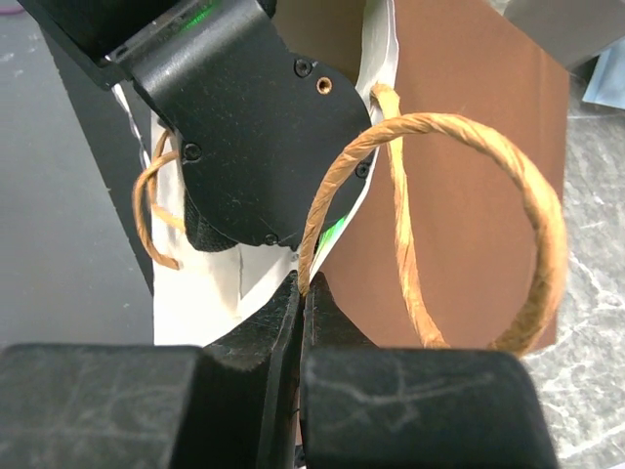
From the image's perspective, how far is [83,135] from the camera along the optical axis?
415mm

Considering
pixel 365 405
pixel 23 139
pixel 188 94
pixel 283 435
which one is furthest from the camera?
pixel 23 139

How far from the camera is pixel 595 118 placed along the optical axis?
43.0cm

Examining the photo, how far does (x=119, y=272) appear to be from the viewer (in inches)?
16.56

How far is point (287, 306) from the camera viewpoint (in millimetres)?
105

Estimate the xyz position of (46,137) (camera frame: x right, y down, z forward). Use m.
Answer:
(-0.299, -0.104, 0.415)

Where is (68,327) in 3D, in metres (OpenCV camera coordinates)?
(-0.279, 0.106, 0.422)

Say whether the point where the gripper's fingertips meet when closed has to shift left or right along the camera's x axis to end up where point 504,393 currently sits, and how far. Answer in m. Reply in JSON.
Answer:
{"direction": "right", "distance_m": 0.021}

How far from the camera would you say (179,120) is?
93 mm

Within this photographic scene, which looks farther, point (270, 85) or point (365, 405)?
point (270, 85)

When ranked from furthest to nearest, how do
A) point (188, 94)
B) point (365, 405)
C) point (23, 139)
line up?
point (23, 139), point (188, 94), point (365, 405)

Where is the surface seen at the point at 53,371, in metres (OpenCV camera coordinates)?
(-0.023, 0.012, 0.033)

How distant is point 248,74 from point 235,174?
0.083ft

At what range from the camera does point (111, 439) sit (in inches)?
1.16

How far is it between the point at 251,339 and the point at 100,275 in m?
0.408

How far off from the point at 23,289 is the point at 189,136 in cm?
44.6

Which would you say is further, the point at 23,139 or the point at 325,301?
the point at 23,139

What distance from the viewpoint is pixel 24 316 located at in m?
0.420

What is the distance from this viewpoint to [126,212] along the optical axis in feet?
1.369

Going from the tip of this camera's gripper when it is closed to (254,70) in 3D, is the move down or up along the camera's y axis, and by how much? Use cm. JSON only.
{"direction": "up", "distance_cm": 5.8}

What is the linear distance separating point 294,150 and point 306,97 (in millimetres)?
14

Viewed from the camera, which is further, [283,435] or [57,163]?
[57,163]

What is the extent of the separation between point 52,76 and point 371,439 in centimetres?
51.8

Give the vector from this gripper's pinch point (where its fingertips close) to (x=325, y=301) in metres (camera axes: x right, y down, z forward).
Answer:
(0.007, 0.001, -0.040)

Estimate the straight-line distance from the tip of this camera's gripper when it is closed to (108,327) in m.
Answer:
0.367

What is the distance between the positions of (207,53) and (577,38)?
1.283 feet

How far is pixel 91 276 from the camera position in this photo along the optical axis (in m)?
0.420
